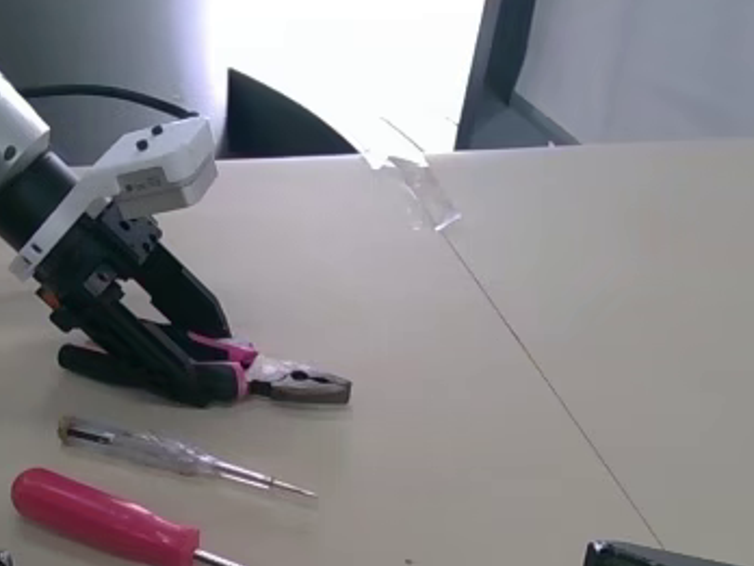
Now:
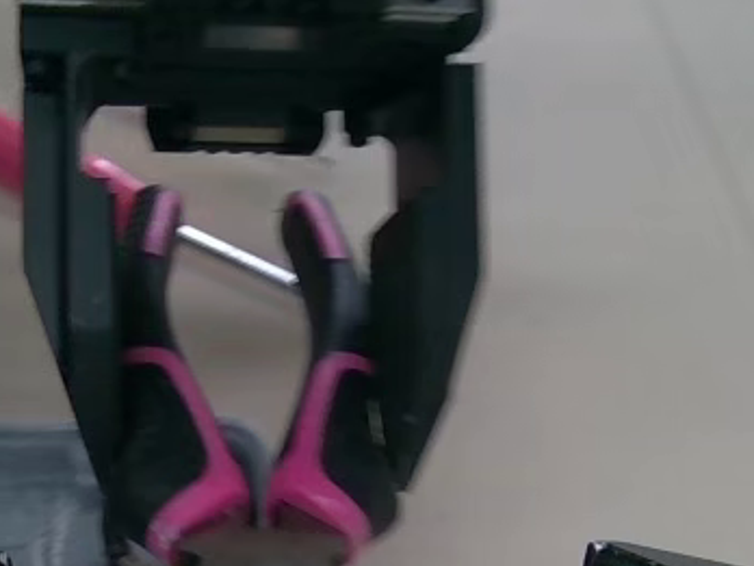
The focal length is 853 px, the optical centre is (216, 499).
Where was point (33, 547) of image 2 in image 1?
out of view
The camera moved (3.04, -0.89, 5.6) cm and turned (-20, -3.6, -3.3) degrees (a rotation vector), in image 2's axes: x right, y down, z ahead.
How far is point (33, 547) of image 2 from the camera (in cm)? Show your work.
Match in image 1: out of view, so can't triangulate
Depth by eye: about 24.3 cm
